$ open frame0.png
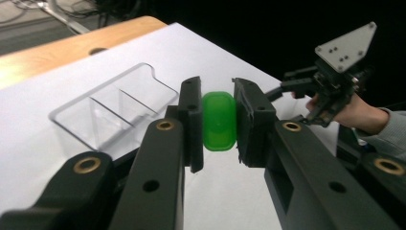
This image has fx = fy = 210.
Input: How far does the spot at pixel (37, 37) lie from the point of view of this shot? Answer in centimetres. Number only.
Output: 139.3
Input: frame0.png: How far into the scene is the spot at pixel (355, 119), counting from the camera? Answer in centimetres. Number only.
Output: 34.8
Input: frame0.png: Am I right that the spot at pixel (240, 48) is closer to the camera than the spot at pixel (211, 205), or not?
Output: nope
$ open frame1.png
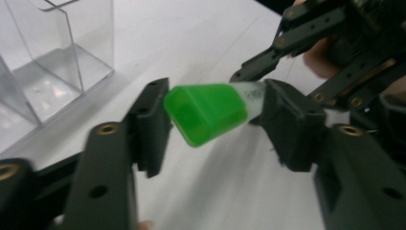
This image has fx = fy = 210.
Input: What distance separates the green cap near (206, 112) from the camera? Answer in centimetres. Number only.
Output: 8.8
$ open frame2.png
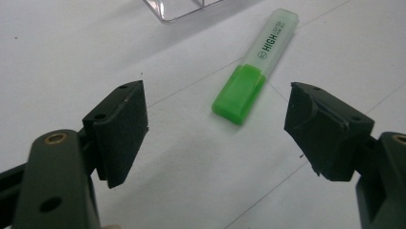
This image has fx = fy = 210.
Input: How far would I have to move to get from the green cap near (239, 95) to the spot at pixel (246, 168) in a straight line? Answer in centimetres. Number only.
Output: 4.9
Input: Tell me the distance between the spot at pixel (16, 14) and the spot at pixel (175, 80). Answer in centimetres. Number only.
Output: 17.3
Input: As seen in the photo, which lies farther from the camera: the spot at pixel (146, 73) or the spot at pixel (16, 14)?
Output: spot at pixel (16, 14)
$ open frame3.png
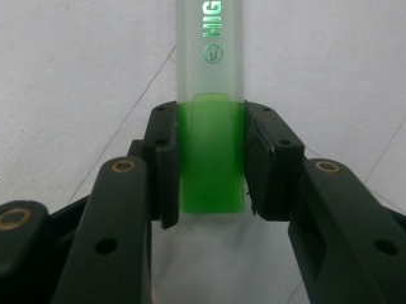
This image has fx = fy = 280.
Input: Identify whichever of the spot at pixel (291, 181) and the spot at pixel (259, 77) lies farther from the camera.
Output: spot at pixel (259, 77)
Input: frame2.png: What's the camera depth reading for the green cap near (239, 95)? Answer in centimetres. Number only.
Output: 14.5
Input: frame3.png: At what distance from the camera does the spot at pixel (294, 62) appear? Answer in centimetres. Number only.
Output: 11.1
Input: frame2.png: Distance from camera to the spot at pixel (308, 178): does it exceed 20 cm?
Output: nope
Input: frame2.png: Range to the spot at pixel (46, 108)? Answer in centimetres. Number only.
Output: 14.9
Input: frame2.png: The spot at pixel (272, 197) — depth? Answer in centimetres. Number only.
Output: 12.3
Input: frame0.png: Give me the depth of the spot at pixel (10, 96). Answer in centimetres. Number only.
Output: 30.2
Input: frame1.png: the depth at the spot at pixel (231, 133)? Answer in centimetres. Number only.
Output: 21.6
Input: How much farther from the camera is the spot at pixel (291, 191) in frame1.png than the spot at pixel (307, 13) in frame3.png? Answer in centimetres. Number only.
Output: 8.9
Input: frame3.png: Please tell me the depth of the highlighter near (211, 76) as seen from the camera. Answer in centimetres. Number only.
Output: 9.4
